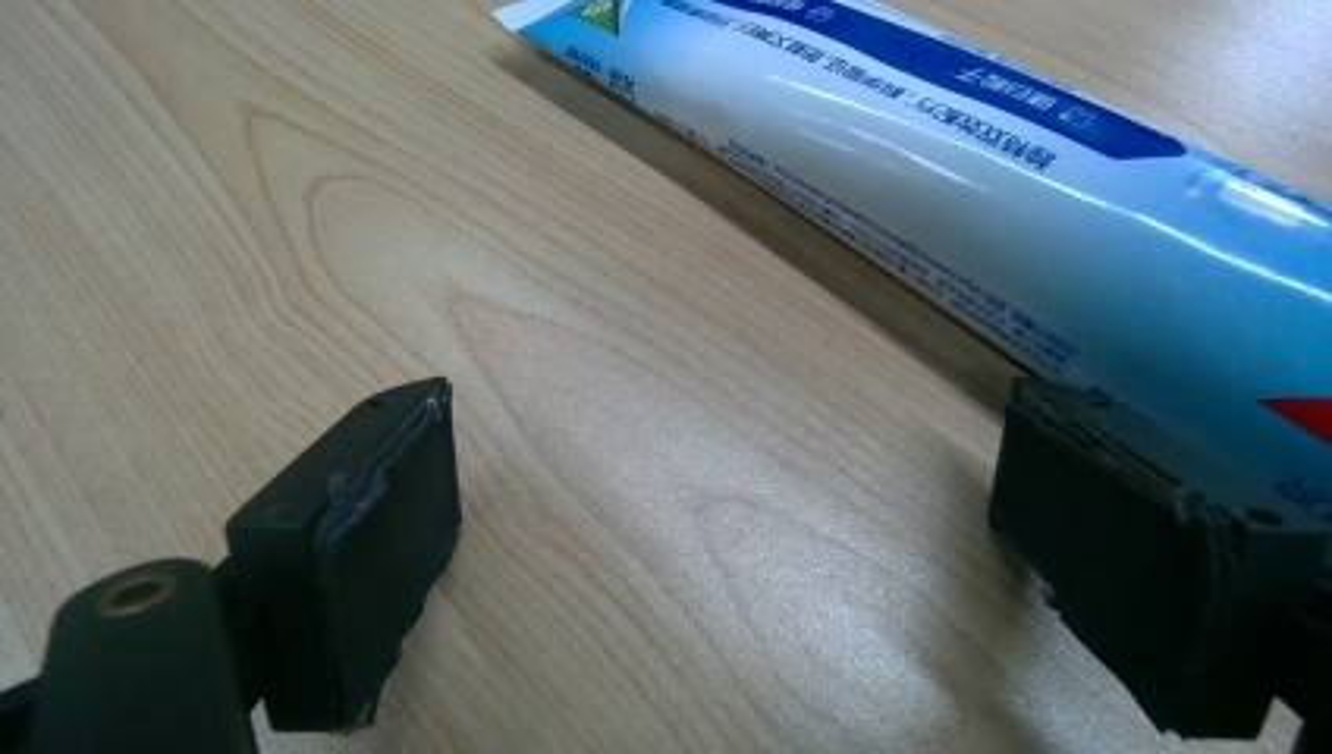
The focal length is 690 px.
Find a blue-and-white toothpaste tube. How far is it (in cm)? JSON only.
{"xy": [1129, 259], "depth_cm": 8.9}
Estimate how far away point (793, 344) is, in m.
0.117
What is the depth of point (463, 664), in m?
0.093
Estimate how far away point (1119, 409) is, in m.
0.079
